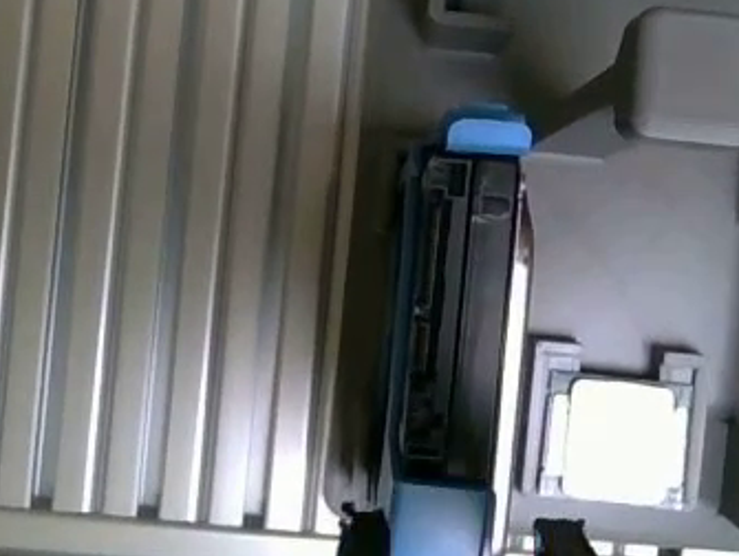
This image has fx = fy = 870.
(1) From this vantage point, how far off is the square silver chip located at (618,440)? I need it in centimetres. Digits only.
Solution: 30.7
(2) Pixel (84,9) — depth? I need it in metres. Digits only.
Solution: 0.322
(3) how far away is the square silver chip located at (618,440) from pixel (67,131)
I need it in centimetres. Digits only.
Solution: 23.1
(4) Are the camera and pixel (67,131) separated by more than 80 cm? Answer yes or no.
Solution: No.
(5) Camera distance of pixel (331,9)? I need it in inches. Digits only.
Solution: 12.7
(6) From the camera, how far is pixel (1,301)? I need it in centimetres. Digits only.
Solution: 32.8
